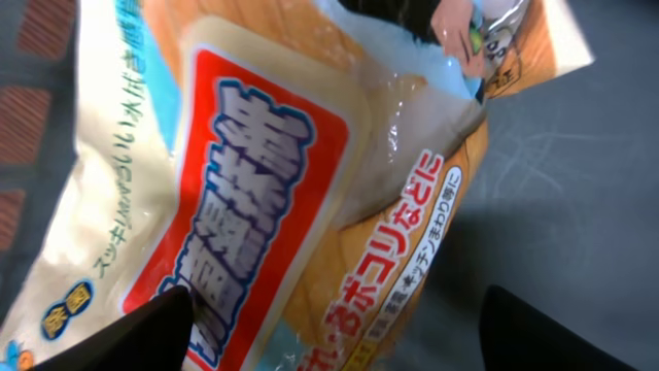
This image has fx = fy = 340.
The arm's lateral step to align the jaws with the snack bag near (282, 130) is 0.010 m left.
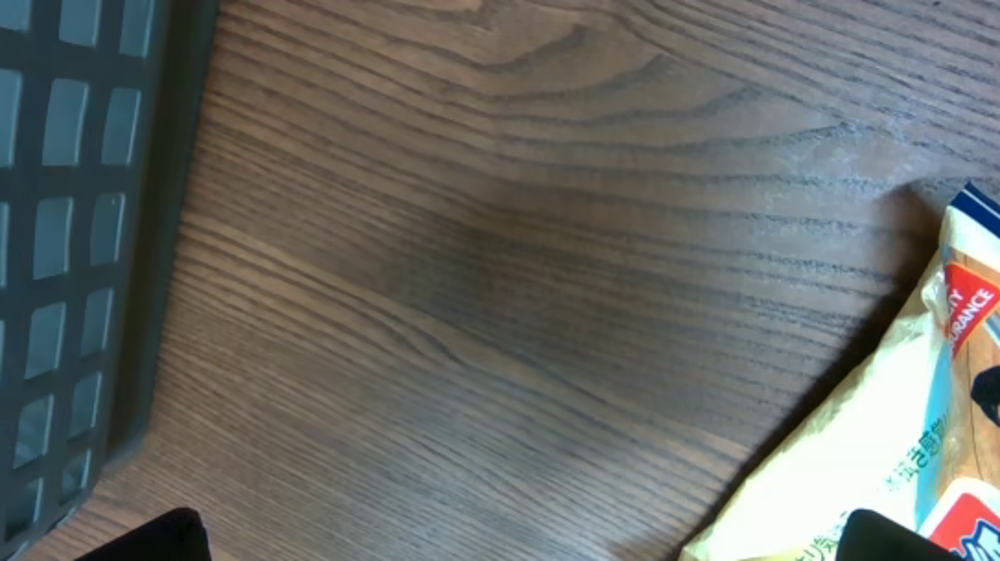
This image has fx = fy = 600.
The arm's lateral step to align the jaws with the snack bag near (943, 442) is 0.136 m right.
